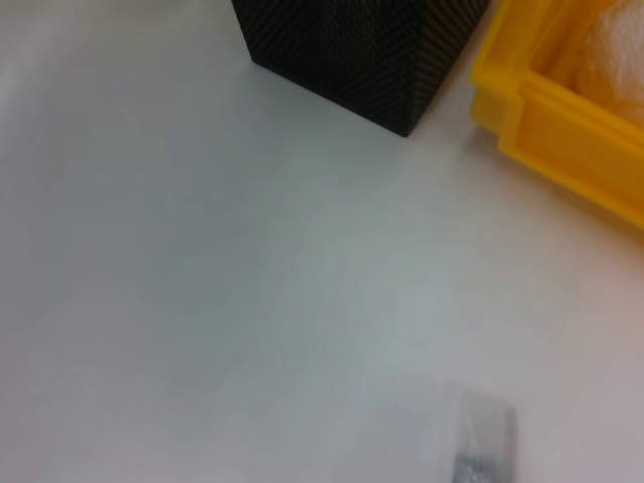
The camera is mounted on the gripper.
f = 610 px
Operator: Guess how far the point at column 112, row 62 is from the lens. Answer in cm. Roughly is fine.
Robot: 25 centimetres.
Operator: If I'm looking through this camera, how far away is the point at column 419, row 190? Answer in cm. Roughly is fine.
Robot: 23 centimetres.
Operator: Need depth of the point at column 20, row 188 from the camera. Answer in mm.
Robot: 238 millimetres.
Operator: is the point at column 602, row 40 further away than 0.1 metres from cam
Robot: Yes.
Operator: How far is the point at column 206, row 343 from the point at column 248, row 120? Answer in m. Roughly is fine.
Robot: 0.09 metres.
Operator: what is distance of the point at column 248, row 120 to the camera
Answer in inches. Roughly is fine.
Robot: 9 inches.
